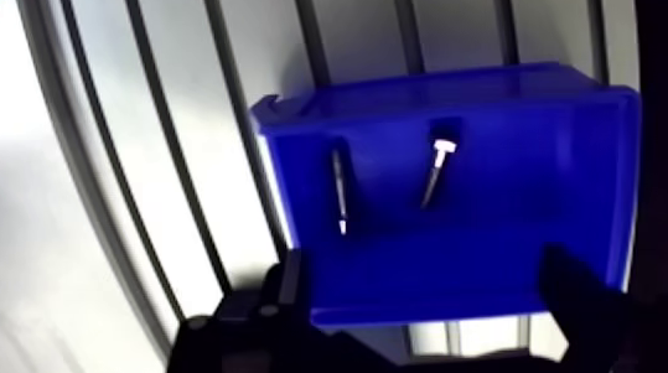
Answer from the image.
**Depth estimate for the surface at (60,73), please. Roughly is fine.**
Depth: 11 inches.

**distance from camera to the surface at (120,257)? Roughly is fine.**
13 inches from the camera.

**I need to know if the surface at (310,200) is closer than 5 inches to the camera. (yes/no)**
No.

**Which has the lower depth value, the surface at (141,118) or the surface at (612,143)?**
It looks like the surface at (612,143) is nearer.

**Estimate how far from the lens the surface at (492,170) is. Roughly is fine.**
The surface at (492,170) sits about 10 inches away.

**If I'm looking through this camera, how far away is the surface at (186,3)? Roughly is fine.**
That's 9 inches.

